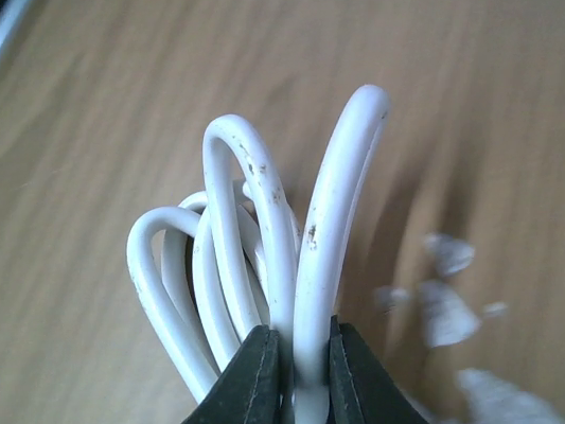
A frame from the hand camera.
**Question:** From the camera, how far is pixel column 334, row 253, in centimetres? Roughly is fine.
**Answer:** 8 cm.

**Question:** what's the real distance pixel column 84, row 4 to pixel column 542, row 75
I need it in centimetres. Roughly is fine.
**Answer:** Estimated: 18 cm.

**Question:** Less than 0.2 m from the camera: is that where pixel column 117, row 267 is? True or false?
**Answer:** true

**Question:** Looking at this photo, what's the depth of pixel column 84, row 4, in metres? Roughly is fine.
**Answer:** Pixel column 84, row 4 sits about 0.18 m away.

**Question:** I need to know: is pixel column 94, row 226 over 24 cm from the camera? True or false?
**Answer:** false

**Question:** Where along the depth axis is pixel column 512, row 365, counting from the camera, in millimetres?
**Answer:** Roughly 102 mm from the viewpoint.

